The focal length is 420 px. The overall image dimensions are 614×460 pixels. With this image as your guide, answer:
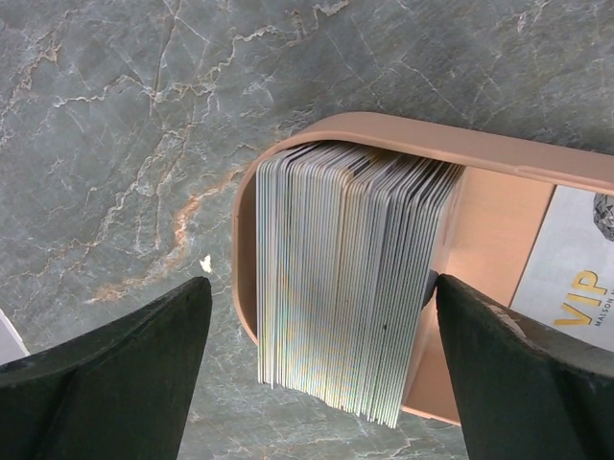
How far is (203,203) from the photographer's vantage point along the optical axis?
0.652ft

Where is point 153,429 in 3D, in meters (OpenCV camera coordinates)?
(-0.036, 0.047, 0.099)

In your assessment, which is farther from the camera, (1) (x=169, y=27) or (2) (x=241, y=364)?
(2) (x=241, y=364)

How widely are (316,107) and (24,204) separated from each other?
0.604ft

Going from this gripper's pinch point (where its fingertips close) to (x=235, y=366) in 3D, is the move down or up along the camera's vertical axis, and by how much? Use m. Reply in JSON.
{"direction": "down", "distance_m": 0.061}

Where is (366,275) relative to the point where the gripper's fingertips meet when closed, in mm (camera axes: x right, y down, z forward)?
(12, -6, -33)

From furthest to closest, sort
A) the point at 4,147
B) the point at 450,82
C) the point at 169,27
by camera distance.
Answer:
the point at 4,147, the point at 169,27, the point at 450,82

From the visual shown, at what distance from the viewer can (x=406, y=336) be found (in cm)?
12.1

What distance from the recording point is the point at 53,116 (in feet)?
0.674

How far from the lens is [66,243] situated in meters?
0.243

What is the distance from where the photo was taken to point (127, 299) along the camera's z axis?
248mm

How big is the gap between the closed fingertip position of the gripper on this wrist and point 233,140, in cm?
7.4

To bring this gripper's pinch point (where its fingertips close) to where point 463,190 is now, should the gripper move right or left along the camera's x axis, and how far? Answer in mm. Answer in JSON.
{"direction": "right", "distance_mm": 52}

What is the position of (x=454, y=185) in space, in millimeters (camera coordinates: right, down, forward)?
(42, -13, 115)

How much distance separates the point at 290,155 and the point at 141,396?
7.0cm

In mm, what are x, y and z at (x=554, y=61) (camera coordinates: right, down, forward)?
(79, -54, 128)

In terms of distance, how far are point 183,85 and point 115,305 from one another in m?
0.146

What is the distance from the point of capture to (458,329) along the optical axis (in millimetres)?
119

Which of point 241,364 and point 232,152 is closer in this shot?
point 232,152

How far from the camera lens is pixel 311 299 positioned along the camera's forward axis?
0.126 meters

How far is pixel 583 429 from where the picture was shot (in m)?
0.061

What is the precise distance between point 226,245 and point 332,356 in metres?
0.092

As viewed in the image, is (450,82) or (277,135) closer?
(450,82)

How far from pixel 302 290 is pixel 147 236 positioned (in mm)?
126

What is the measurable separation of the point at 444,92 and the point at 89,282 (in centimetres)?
22.3

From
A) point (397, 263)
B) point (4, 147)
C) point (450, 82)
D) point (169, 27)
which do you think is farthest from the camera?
point (4, 147)

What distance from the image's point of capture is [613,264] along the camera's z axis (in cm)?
14.3
